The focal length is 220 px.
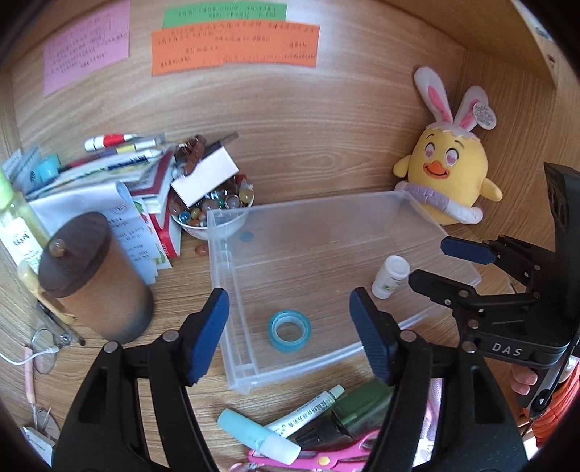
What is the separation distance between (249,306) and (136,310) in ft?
0.39

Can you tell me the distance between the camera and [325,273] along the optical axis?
26.3cm

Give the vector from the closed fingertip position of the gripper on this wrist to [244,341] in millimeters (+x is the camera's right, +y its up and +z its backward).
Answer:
(-44, -67, -63)

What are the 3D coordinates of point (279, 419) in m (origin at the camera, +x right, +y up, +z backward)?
(-0.009, -0.154, -0.139)

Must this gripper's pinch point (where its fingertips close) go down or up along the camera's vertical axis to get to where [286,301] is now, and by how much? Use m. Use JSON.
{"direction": "down", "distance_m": 0.037}

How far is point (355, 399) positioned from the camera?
13.1 cm

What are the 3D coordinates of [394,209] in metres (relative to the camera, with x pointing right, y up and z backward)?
(0.149, 0.037, -0.292)

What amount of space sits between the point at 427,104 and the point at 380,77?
0.11 metres

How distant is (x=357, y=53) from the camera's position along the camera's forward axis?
22.8 cm

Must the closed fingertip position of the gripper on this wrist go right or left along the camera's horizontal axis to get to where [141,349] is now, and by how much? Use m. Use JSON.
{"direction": "left", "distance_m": 0.057}

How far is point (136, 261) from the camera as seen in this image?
22.0cm

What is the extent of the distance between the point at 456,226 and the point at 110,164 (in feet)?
1.78

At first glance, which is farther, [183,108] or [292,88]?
[292,88]

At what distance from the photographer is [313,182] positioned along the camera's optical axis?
0.37 m

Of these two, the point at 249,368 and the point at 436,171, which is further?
the point at 436,171

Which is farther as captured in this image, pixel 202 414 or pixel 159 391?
pixel 202 414

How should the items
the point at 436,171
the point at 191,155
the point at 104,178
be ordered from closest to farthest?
the point at 104,178, the point at 191,155, the point at 436,171

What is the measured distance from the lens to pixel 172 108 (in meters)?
0.22

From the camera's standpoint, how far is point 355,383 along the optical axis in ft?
0.56

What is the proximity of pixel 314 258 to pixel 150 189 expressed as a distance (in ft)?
0.67

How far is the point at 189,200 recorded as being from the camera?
230 mm

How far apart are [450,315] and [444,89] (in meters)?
0.40

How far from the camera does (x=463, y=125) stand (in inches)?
10.27

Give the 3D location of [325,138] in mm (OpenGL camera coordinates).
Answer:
(55, 149, -318)

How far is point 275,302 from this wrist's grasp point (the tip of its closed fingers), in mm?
108

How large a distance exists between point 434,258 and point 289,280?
0.19 metres

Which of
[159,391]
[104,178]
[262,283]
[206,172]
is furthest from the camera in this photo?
[262,283]
